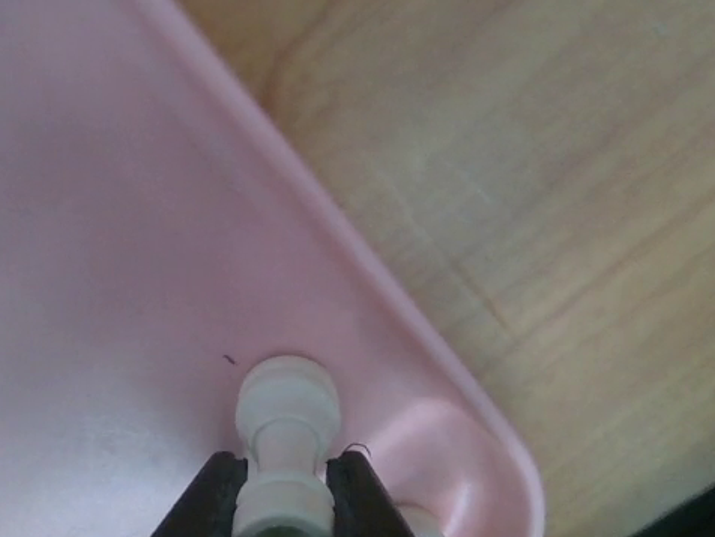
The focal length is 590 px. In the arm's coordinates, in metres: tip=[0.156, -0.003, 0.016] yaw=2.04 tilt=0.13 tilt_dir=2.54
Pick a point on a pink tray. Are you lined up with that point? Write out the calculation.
Pink tray: pixel (60, 224)
Where the gripper would land: (289, 484)
Gap right in the image ≈ -0.032 m
Gap up in the image ≈ 0.043 m
Image right, in the arm's axes = (cos(yaw), sin(yaw)) = (cos(2.04), sin(2.04)) = (-0.452, 0.892)
Image up, in the arm's axes = (-sin(yaw), cos(yaw)) = (-0.892, -0.452)
Move = gap right · image right + gap up · image up = -0.032 · (-0.452, 0.892) + 0.043 · (-0.892, -0.452) = (-0.024, -0.048) m
Goal = tip + move = (0.156, -0.003) + (-0.024, -0.048) = (0.132, -0.051) m
Length of the move = √((-0.024)² + (-0.048)²) = 0.054 m
Lined up (within 0.02 m)? 0.054 ≥ 0.02, so no
